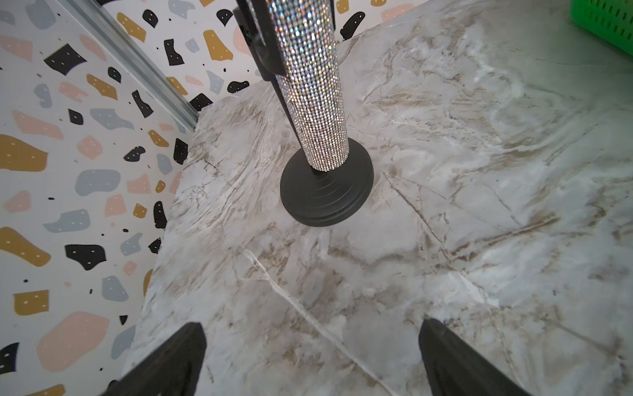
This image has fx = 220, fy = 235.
Of the two, pixel [206, 179] and pixel [355, 173], the farther is pixel [206, 179].
From where the picture was taken, pixel [110, 143] is about 13.1 inches away.
The actual distance between pixel [355, 173] and pixel [287, 160] is close to 4.3 inches.
The distance from the camera to pixel [185, 65] is 16.5 inches.
Along the camera's viewing axis, pixel [332, 184] is 9.0 inches out.
Comparing how far pixel [287, 160] and pixel [314, 146] are from the camera, the farther is pixel [287, 160].
The distance from pixel [206, 179] to pixel [314, 146] is 9.8 inches.
